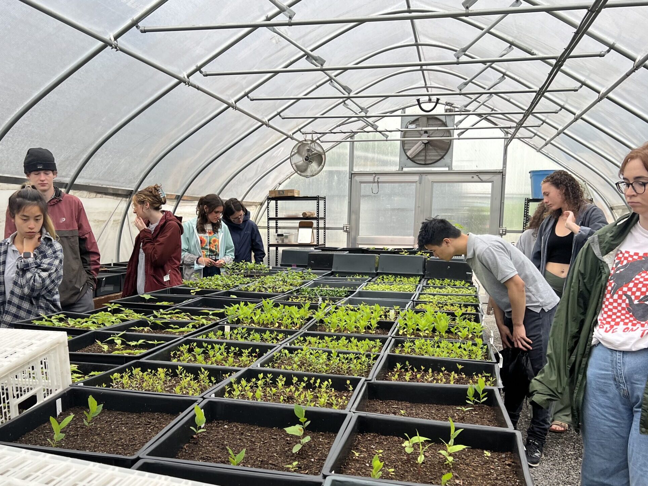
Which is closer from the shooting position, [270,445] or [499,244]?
[270,445]

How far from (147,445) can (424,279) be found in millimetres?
4315

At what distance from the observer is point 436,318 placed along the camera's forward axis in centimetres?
291

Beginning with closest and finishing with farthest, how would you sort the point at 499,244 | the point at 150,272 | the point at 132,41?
the point at 499,244 < the point at 150,272 < the point at 132,41

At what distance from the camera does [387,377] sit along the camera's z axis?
2.20 meters

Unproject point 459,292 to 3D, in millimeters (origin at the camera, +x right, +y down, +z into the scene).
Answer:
(1133, 418, 4325)

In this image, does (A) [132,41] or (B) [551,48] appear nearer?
(A) [132,41]

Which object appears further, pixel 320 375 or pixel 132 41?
pixel 132 41

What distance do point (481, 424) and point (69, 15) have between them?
409cm

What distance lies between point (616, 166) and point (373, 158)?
493cm

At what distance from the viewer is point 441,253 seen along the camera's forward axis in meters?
2.82

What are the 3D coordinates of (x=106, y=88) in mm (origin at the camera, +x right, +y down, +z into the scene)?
(-2263, -1604, 5053)

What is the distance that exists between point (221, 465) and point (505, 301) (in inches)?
84.7

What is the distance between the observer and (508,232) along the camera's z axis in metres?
11.3

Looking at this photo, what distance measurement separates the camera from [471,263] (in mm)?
2862

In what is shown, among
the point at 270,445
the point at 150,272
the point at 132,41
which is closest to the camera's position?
the point at 270,445

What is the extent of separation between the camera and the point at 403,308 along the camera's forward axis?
3574mm

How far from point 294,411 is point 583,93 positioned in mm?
6771

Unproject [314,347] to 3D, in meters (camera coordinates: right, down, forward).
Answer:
(-0.05, 0.50, 2.38)

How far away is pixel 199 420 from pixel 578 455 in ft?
8.74

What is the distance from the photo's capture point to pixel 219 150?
8286mm

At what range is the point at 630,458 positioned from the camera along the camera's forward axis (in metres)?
1.65

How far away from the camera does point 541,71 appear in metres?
7.11
